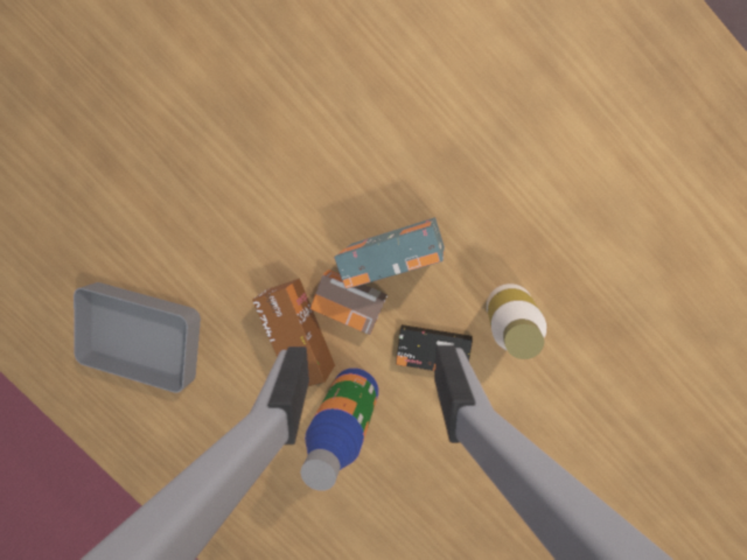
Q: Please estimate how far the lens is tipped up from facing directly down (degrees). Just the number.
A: 18
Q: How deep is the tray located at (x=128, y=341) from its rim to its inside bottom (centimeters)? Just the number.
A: 2.3
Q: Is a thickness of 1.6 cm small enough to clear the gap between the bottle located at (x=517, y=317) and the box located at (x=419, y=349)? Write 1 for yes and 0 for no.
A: 1
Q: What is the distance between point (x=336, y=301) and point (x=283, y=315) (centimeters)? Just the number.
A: 5.6
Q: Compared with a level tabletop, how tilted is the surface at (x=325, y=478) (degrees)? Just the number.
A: 0
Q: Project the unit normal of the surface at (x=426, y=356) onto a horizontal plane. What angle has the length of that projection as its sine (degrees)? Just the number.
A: 0
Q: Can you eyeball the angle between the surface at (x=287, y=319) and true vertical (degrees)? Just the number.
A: 90
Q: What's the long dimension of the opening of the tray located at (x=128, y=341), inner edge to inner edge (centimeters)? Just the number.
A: 14.1
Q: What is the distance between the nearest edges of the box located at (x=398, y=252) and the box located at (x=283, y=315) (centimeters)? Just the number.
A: 6.7
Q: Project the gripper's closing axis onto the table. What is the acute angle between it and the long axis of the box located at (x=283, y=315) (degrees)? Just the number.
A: 70
